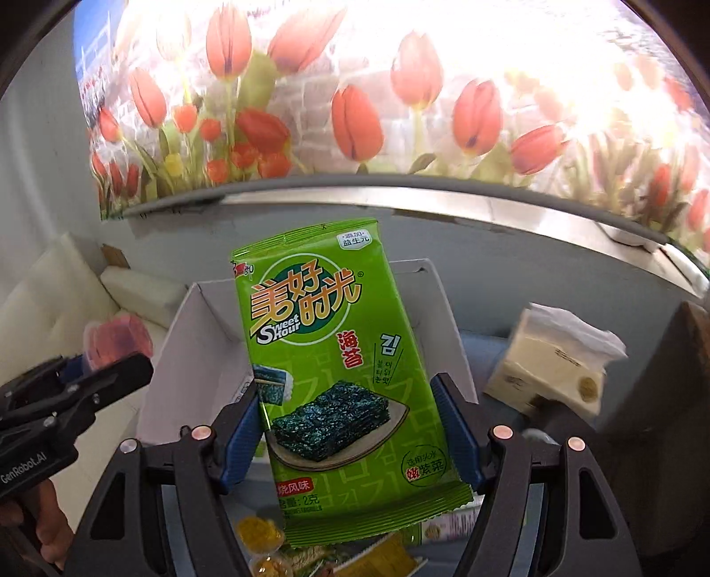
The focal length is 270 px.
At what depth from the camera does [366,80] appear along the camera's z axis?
22.8 centimetres

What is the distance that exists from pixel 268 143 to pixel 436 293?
29.3 centimetres

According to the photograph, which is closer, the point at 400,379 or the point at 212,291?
the point at 400,379

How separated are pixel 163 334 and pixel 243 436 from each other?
90.7 cm

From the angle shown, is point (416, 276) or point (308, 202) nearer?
point (416, 276)

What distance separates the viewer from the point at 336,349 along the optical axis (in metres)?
0.107

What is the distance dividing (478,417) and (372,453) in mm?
41

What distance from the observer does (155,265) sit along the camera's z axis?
2.331 feet

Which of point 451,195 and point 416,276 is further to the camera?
point 451,195

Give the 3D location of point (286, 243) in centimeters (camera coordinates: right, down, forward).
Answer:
(-3.1, -3.1, 12.9)

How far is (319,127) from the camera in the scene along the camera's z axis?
28.6 cm

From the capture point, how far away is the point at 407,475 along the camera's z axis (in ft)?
0.289

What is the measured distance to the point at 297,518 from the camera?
8.2cm

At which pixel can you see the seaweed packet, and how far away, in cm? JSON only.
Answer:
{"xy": [341, 377], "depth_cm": 10.3}

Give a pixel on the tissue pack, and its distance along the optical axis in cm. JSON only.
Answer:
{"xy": [554, 363], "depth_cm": 22.1}

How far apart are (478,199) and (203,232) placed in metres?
0.550

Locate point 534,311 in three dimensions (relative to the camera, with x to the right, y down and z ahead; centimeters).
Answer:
(16.8, 0.4, 20.9)

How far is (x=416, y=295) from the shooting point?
317 millimetres

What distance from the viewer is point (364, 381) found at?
10.2 cm
